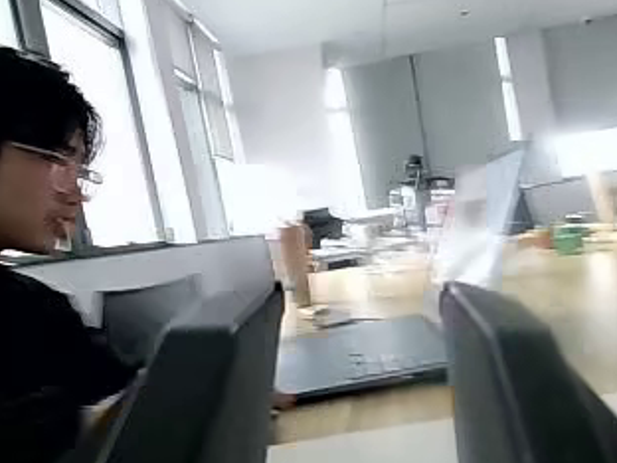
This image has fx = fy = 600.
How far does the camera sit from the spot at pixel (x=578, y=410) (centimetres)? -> Somewhere near 6.3 centimetres.
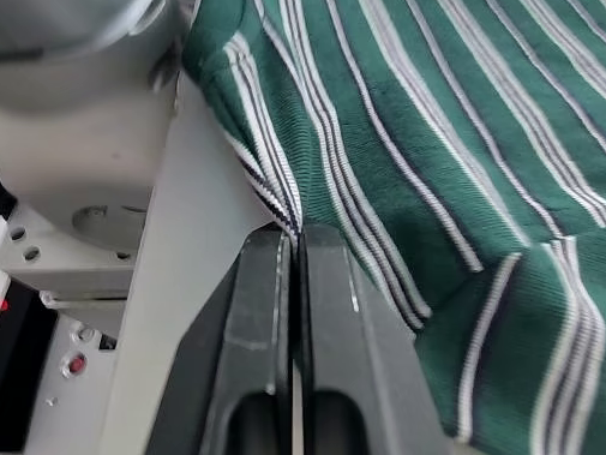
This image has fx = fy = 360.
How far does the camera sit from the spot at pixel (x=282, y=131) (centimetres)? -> Somewhere near 11.6 centimetres.
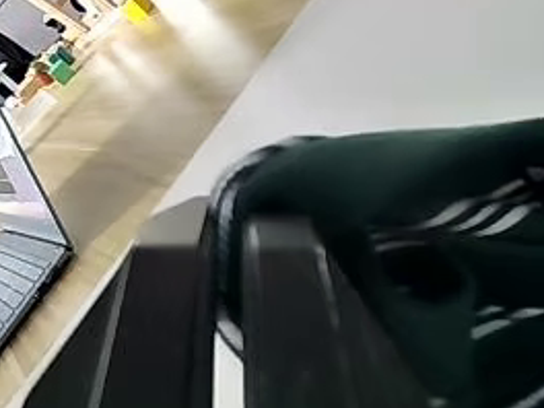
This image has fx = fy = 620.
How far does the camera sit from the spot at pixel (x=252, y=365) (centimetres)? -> Somewhere near 6.6 centimetres.
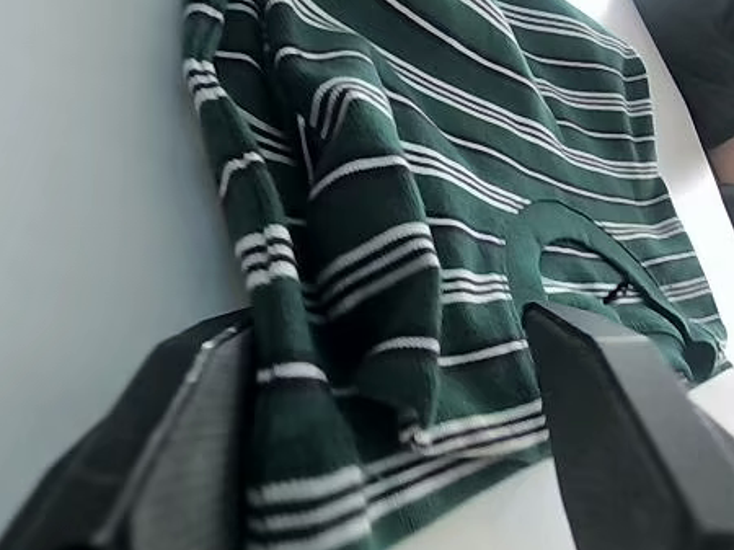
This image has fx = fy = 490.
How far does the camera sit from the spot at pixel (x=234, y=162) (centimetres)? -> Somewhere near 9.8 centimetres.
